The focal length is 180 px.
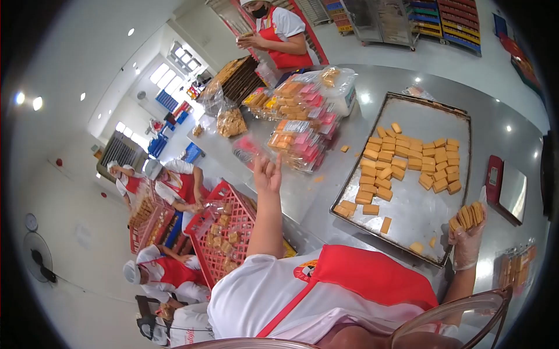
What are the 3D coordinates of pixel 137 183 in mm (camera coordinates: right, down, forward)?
(-1871, 98, 1721)

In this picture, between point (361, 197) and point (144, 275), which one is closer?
point (361, 197)

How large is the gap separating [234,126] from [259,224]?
639 millimetres

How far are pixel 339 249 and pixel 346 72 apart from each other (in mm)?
550

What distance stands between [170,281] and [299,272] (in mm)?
1477

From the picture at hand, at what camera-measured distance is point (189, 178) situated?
56.65 inches

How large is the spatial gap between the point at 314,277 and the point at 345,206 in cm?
22.6

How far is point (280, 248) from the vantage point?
0.434 meters

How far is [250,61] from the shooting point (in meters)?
0.987

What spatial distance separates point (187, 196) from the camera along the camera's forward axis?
1.447 metres

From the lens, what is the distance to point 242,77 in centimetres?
100.7

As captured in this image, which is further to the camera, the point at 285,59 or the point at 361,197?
the point at 285,59

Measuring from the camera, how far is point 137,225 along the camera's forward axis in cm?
152.0

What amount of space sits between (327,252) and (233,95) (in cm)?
105.4

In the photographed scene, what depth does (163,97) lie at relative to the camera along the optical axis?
5387 mm

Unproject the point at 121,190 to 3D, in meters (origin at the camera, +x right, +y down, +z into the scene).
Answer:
(-2.323, 0.208, 1.770)

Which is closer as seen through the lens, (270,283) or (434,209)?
(270,283)

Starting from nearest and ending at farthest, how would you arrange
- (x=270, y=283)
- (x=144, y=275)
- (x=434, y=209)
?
(x=270, y=283)
(x=434, y=209)
(x=144, y=275)

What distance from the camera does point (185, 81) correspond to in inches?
198.05

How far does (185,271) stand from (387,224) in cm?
152.5

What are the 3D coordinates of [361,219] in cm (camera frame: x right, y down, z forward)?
(18.2, 10.0, 38.0)

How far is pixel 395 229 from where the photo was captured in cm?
33.0

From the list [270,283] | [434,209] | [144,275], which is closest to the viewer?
[270,283]
